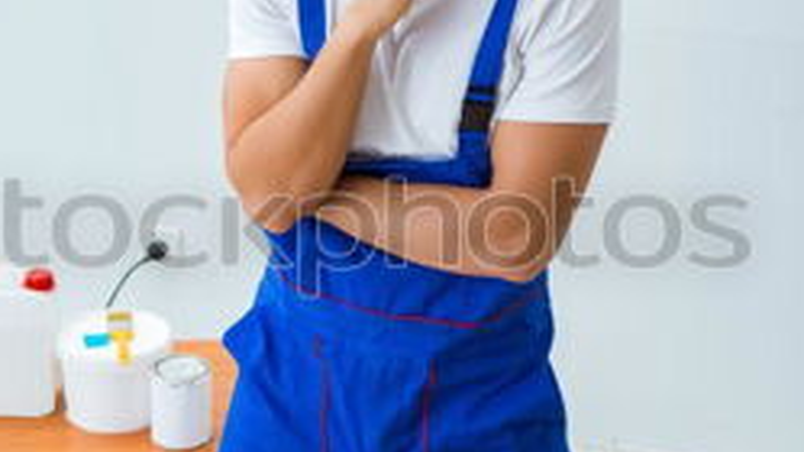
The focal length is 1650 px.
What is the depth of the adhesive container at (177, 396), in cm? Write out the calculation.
Edges: (180, 352), (180, 451)
Physical span ≈ 15.1 cm
Span in the image = 451 - 352 = 99 px
Distance from the camera = focal length × physical span / span in the image = 1650 × 15.1 / 99 = 251.7 cm
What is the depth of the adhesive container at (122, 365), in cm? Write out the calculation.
Edges: (115, 310), (115, 435)
Physical span ≈ 19.3 cm
Span in the image = 435 - 310 = 125 px
Distance from the camera = focal length × physical span / span in the image = 1650 × 19.3 / 125 = 254.8 cm
